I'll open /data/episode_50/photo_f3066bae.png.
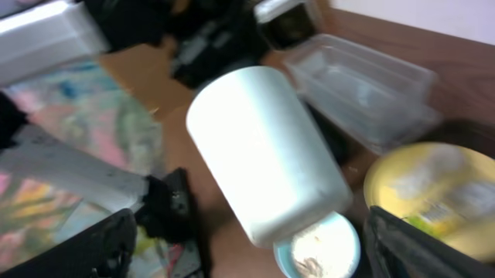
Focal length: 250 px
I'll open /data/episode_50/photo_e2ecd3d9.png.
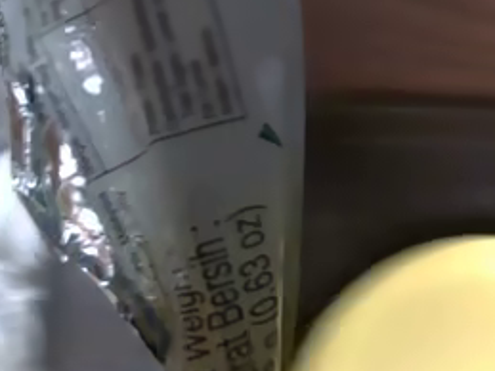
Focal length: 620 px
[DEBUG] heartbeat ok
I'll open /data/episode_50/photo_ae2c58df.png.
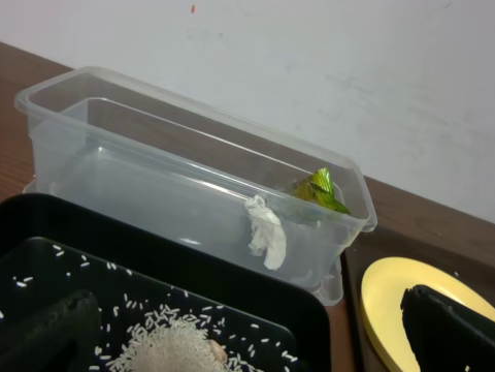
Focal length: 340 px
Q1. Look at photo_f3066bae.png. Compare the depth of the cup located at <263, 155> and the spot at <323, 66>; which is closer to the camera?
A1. cup located at <263, 155>

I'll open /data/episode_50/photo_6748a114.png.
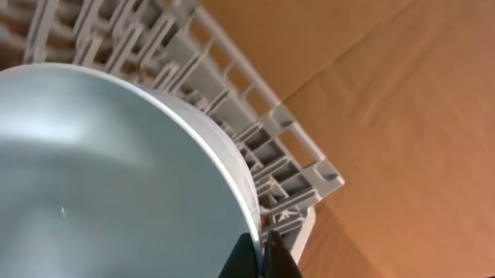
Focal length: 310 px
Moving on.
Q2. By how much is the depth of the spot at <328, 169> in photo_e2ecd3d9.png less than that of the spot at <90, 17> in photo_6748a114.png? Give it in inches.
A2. 3.6

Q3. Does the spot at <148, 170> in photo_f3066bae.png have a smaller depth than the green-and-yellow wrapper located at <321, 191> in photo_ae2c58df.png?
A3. Nope

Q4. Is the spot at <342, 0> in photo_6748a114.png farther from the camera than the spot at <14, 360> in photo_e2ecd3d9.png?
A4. Yep

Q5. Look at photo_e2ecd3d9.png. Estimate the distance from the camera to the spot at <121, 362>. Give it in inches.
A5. 9.6

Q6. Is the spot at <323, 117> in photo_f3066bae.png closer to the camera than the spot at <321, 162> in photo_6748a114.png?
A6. Nope

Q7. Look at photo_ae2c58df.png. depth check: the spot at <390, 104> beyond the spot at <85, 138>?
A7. Yep

